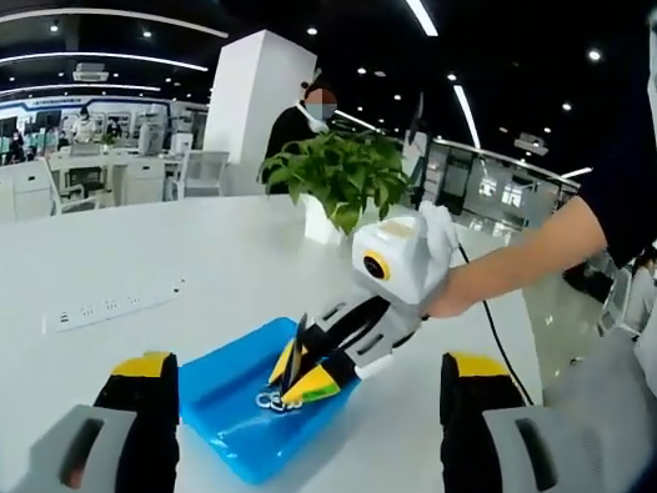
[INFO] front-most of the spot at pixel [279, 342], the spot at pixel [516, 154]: the spot at pixel [279, 342]
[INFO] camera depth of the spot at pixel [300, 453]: 19 cm
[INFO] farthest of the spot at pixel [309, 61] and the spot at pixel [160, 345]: the spot at pixel [309, 61]
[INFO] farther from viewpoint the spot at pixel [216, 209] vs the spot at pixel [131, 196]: the spot at pixel [131, 196]
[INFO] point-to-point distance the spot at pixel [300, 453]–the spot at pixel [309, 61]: 405 cm
